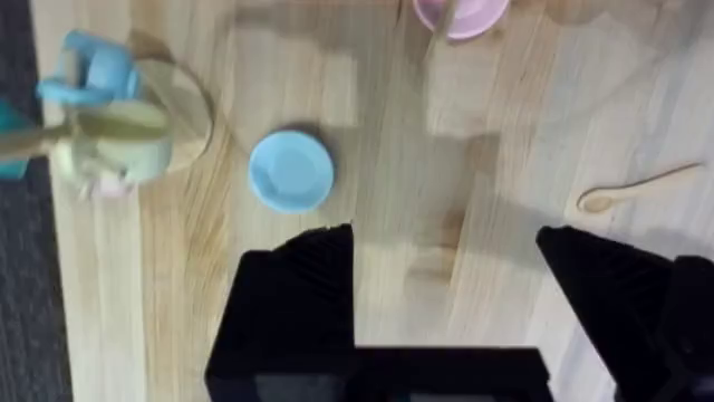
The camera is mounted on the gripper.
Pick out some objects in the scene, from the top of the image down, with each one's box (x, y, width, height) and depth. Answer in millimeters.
light blue cup: [37, 31, 102, 75], 261 mm
light blue saucer: [249, 131, 86, 82], 384 mm
wooden spoon: [577, 163, 127, 50], 383 mm

